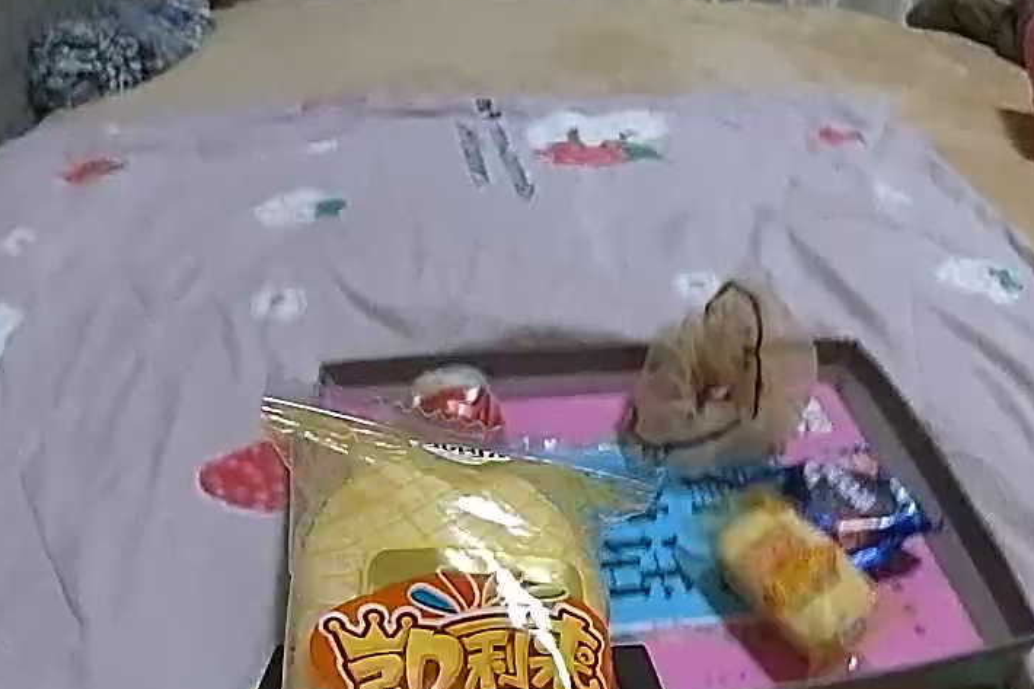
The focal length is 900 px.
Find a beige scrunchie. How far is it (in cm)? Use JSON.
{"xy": [724, 375], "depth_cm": 45.1}
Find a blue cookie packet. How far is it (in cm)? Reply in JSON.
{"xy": [862, 513], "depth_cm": 38.1}
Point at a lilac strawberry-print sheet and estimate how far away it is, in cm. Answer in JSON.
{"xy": [47, 462], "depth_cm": 45.0}
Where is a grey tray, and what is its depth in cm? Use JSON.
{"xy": [964, 535], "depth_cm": 38.1}
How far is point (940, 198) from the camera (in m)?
0.71
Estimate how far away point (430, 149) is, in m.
0.79
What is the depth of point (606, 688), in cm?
9.7
